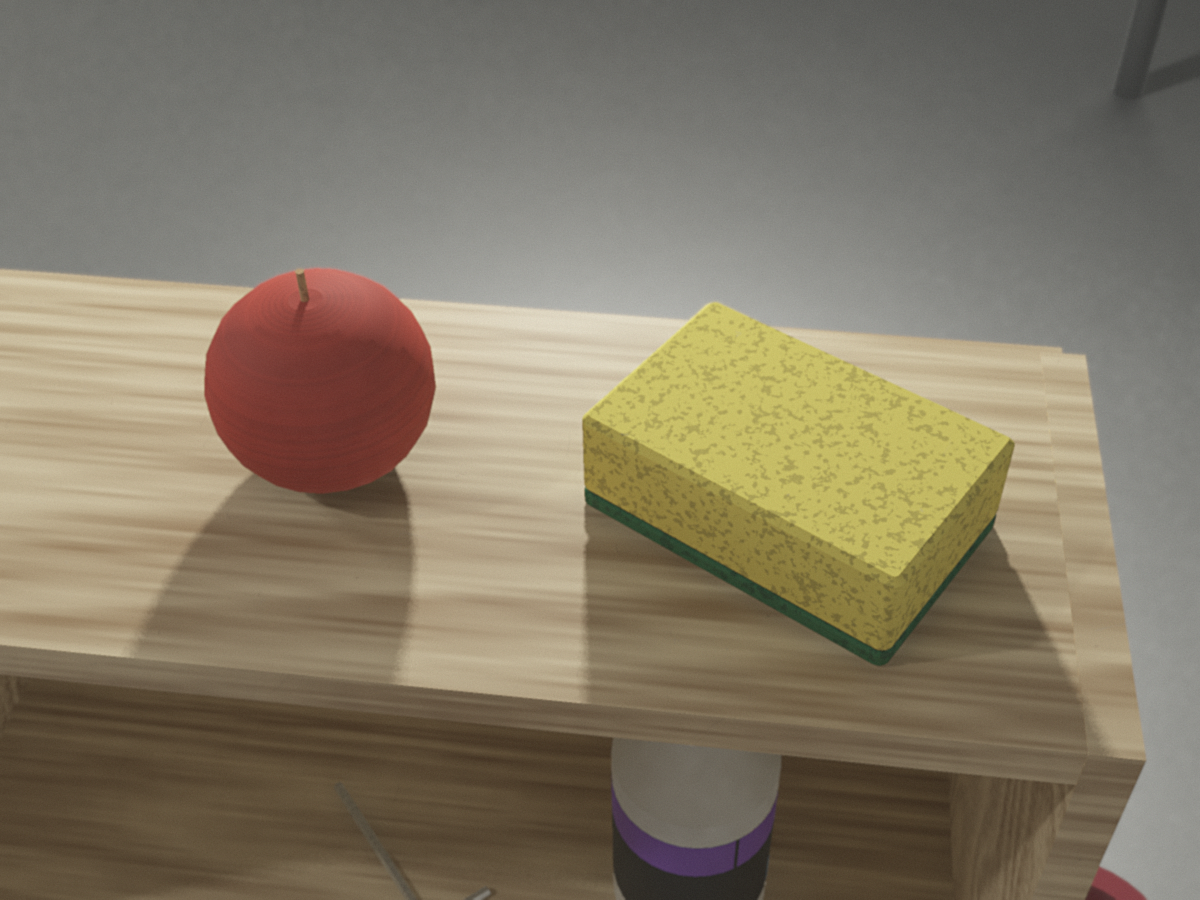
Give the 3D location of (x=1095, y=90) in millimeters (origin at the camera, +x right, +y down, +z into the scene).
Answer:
(469, -340, 1400)

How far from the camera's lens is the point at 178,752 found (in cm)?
63.2

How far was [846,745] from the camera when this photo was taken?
1.296 ft

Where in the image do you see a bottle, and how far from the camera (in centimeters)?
(691,821), 50.1 centimeters

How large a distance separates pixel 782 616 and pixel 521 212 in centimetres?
90.2

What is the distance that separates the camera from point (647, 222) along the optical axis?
1.263 metres

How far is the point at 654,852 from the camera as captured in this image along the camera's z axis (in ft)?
1.707

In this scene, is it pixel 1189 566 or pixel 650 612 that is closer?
pixel 650 612

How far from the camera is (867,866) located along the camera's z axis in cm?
59.0

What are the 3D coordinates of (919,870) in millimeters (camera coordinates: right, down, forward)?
(127, 167, 588)

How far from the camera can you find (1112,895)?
2.600ft

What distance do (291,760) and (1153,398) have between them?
2.425ft

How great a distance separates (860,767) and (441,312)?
26.8 cm

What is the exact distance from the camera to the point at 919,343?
49.9 cm

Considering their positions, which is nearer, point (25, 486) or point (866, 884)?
point (25, 486)

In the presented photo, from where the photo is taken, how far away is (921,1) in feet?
5.001

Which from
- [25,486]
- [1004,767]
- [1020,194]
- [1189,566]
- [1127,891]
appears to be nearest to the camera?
[1004,767]

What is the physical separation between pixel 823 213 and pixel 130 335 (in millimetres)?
855
